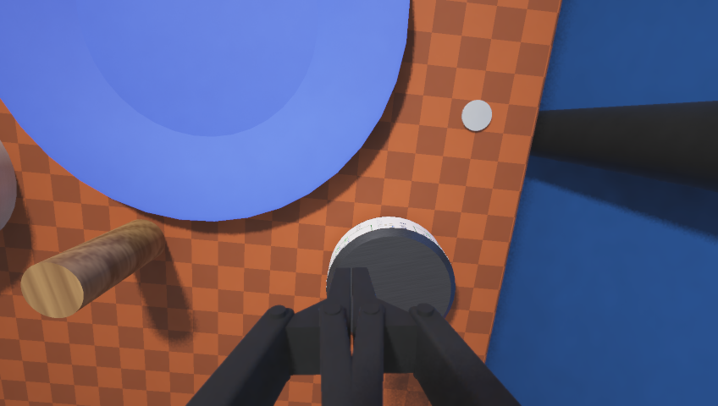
Which way to the cylinder @ (91,268) from the tool tip, left or right? Reply in plain English. Pretty sure it's left.
Which way to the surface at (328,8) from the tool tip, left or right? Reply in plain English. Pretty sure it's left.
Which way to the coin @ (476,115) from the tool tip, left or right? Reply in plain English. Pretty sure it's right.
